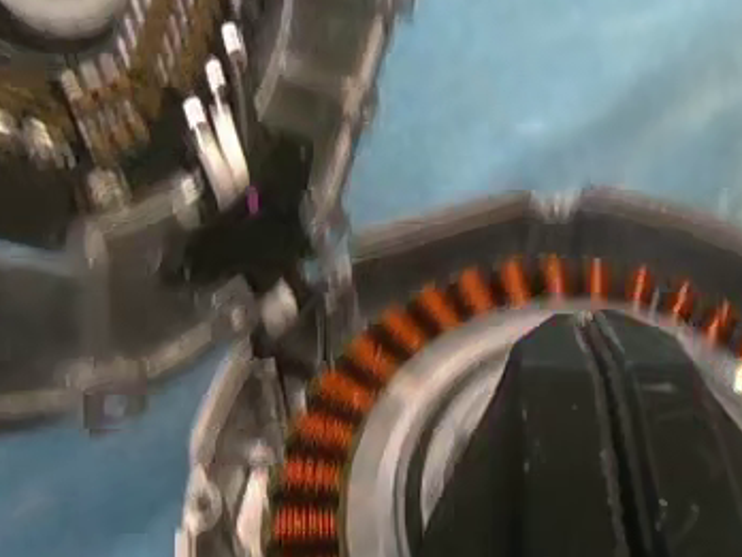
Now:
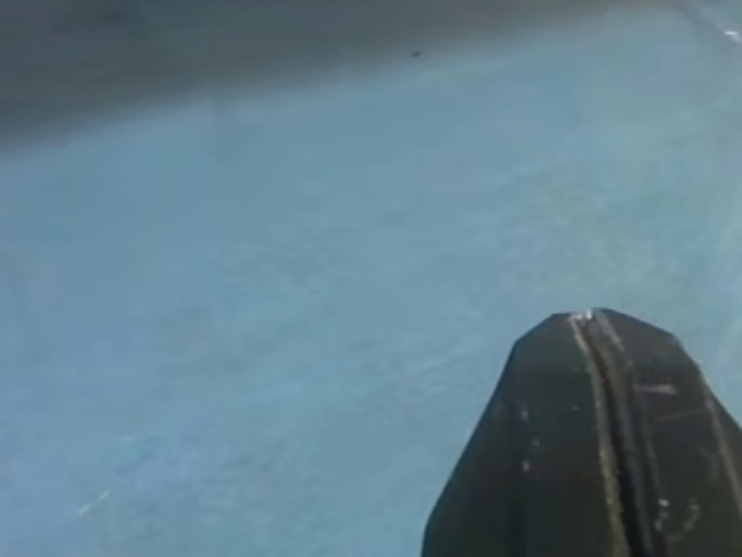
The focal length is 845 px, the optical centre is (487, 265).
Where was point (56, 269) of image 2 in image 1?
out of view
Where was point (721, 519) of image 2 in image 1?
on the gripper
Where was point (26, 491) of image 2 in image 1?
out of view
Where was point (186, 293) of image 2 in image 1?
out of view
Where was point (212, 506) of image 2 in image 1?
out of view
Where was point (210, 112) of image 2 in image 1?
out of view
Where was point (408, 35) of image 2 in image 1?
out of view
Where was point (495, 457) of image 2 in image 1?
on the gripper
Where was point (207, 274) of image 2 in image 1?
out of view
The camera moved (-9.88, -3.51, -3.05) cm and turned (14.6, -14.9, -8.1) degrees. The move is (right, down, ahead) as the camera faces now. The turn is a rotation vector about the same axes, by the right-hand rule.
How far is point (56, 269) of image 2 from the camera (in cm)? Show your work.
Same point in image 1: out of view, so can't triangulate
Depth ≈ 25.8 cm
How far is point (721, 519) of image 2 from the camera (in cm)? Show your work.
Same point in image 1: it moves with the camera, so can't triangulate
Depth ≈ 6.5 cm
